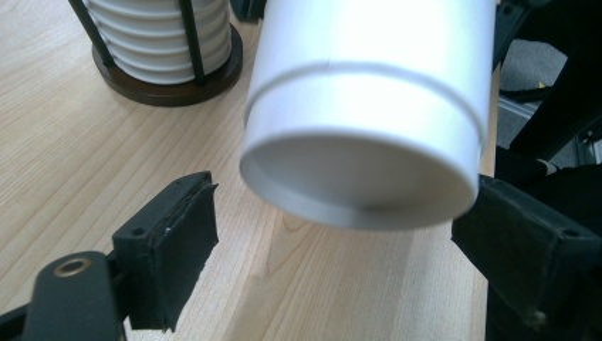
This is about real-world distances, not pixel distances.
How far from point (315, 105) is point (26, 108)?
0.228 metres

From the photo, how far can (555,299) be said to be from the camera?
0.211 feet

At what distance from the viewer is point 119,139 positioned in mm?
200

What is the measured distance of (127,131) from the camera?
204 mm

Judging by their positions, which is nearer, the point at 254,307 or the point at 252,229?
the point at 254,307

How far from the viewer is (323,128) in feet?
0.218

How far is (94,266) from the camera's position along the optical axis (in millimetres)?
61

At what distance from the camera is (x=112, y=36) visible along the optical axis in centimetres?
18.8

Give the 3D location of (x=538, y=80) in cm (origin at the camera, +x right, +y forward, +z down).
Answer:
(112.1, 144.2, -42.6)

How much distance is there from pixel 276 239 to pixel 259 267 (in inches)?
0.76

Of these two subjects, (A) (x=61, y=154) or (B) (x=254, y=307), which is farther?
(A) (x=61, y=154)

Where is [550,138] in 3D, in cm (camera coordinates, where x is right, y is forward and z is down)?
(32.8, 40.3, -4.2)

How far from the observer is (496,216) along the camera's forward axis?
77mm

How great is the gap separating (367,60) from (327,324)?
0.145 meters

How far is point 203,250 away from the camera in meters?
0.087

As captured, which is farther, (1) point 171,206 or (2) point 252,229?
(2) point 252,229

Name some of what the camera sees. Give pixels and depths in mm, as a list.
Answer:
- dark round holder (171, 88): 215 mm

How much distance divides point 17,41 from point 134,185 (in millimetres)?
155
